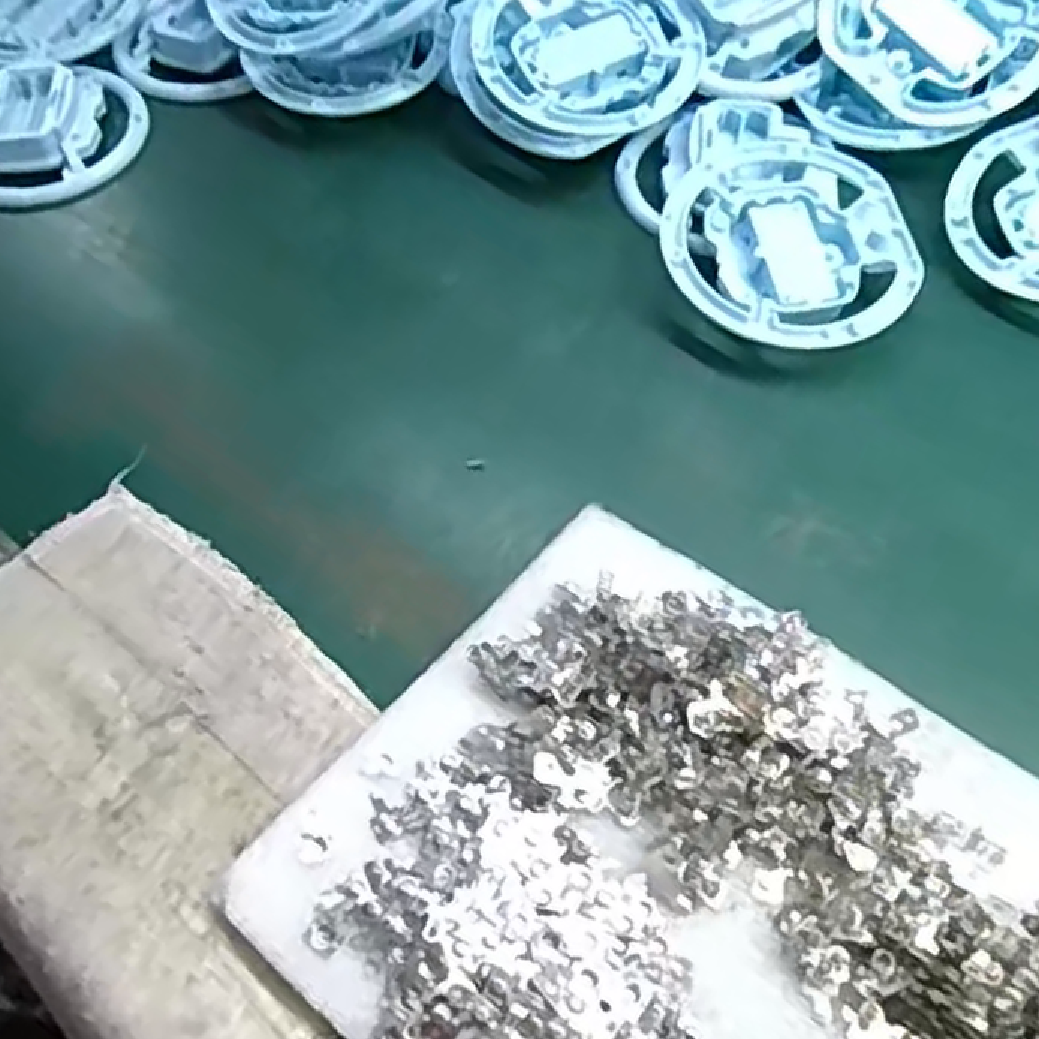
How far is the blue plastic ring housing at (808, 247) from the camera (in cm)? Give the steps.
Edges: (658, 247), (917, 247)
Real size ≈ 10.9 cm
Apparent size = 917 - 658 = 259 px
Focal length ≈ 1040 px
Distance from the camera = focal length · real size / apparent size = 1040 · 10.9 / 259 = 43.8 cm
